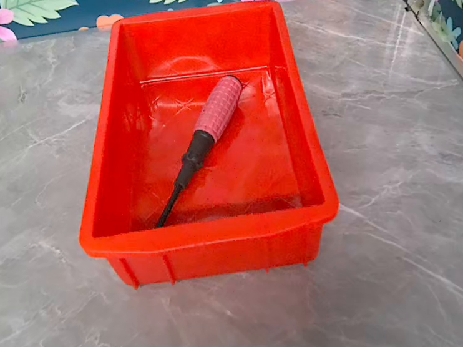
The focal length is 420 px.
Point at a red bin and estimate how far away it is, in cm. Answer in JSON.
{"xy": [155, 83], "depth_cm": 36.5}
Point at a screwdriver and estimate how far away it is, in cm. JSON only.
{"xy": [226, 93], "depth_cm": 32.1}
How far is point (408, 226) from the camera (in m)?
0.27
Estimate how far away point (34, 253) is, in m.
0.28
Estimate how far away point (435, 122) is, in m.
0.32
